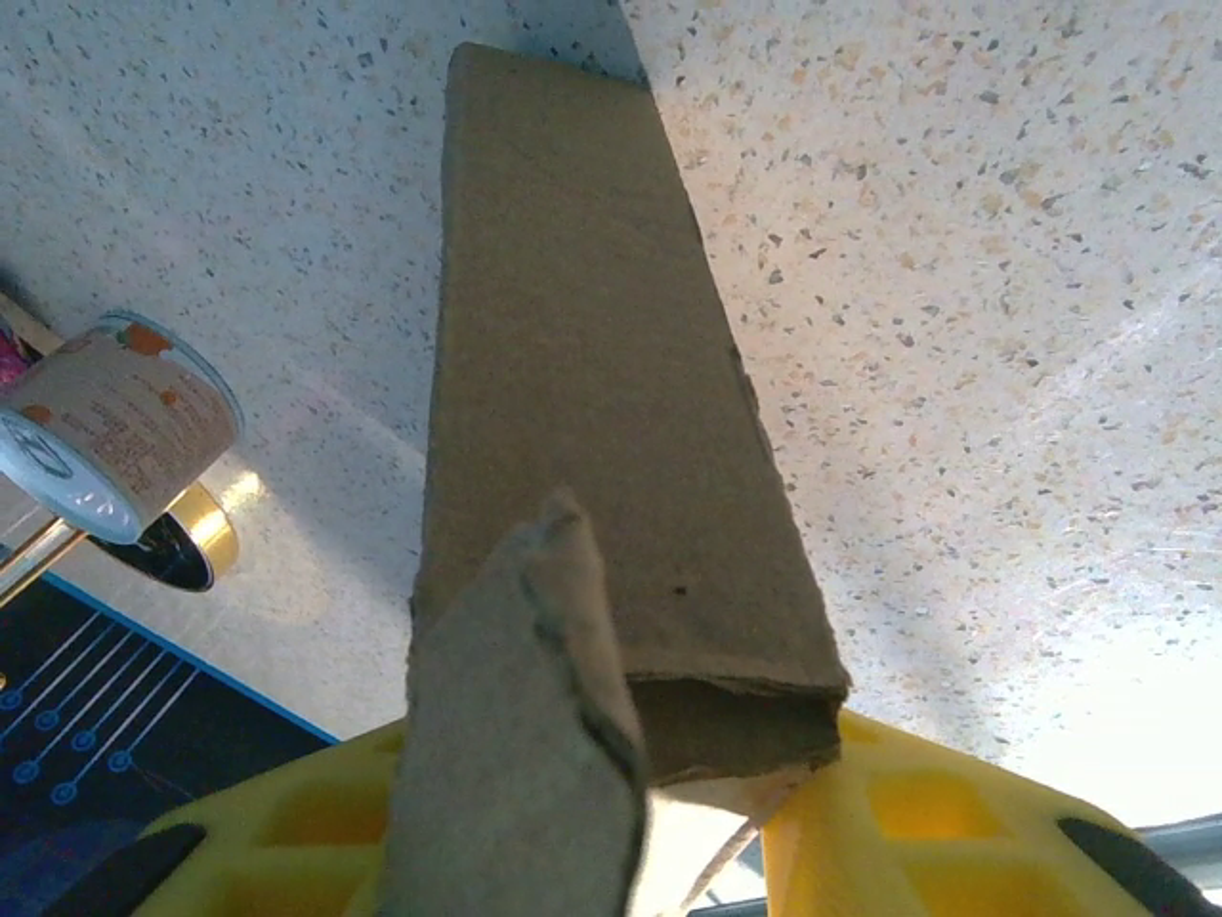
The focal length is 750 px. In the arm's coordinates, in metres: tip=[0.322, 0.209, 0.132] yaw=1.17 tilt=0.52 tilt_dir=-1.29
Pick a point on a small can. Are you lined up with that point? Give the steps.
Small can: at (125, 415)
Spot straight below the gripper: (836, 272)
Offset right in the picture ≈ -0.244 m
Offset up in the picture ≈ -0.091 m
Picture right, in the arm's axes = (cos(yaw), sin(yaw)) = (cos(1.17), sin(1.17)) = (0.390, 0.921)
Picture up, in the arm's axes = (-sin(yaw), cos(yaw)) = (-0.921, 0.390)
Move = offset right × picture right + offset up × picture up = -0.244 × (0.390, 0.921) + (-0.091) × (-0.921, 0.390) = (-0.011, -0.260) m
New position = tip + move = (0.322, 0.209) + (-0.011, -0.260) = (0.311, -0.051) m
Length of the move = √((-0.011)² + (-0.260)²) = 0.260 m
Lined up (within 0.02 m)? 0.260 ≥ 0.02, so no
